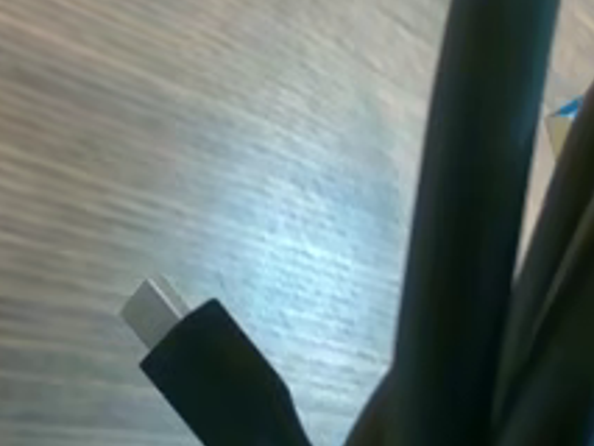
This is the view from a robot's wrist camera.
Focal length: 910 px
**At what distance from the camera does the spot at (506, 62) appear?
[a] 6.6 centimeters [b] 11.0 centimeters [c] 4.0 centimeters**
a

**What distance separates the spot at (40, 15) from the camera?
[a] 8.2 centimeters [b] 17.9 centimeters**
b

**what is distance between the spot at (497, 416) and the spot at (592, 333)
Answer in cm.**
0.9 centimeters

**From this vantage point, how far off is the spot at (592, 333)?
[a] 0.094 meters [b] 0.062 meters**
b

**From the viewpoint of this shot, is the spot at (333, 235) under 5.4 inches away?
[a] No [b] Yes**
a

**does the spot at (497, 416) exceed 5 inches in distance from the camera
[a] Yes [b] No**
b

